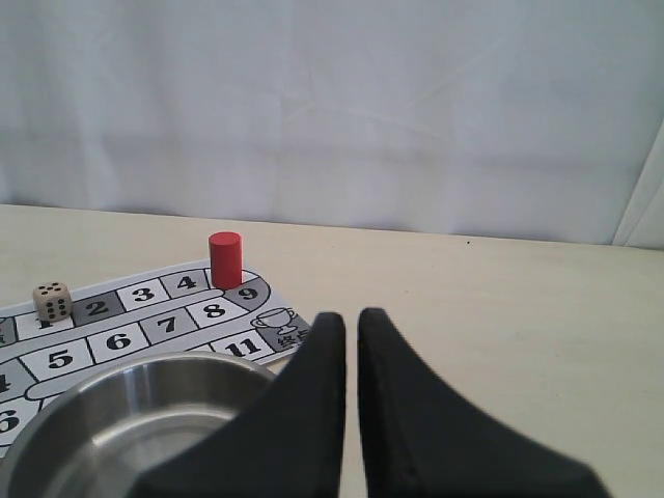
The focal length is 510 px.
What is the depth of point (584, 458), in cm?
37.5
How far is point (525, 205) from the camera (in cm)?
70.0
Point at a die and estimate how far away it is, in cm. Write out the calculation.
Position in the image: (52, 301)
Edges: (48, 283), (57, 321)
Apparent span = sqrt((57 - 48)^2 + (321 - 283)^2) = 39 px
Actual span ≈ 3.8 cm
Distance from the camera = focal length * actual span / apparent span = 510 * 3.8 / 39 = 49.7 cm
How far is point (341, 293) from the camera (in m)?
0.565
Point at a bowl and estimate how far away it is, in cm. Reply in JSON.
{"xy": [157, 360], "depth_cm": 38.5}
